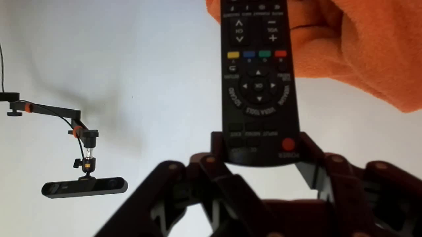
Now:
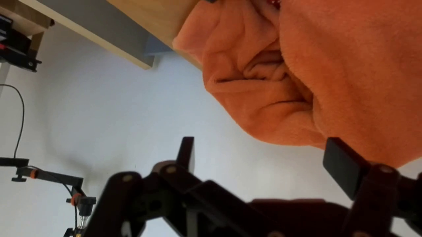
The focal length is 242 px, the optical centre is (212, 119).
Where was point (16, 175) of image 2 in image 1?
[11, 110]
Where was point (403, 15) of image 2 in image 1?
out of view
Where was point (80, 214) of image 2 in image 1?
[85, 146]
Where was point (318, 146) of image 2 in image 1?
[338, 78]
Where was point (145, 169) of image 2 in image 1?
[143, 100]
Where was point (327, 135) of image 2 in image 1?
[359, 69]
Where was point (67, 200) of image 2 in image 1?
[69, 132]
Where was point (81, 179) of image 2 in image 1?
[79, 111]
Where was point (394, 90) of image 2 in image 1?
out of view
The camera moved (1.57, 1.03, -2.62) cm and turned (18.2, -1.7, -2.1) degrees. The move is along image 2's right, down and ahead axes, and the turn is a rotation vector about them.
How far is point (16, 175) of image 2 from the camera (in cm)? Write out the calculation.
In image 1: (11, 110)
Lens distortion: small
Without the rotation = (11, 110) rotated by (-18.2, 1.7, 2.1) degrees = (15, 180)
Shift in y = 180 - 175 = 5 px, too small to triangulate
Depth ~ 74.8 cm
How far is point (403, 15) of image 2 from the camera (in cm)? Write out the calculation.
In image 1: out of view, so can't triangulate
Depth ~ 14.2 cm
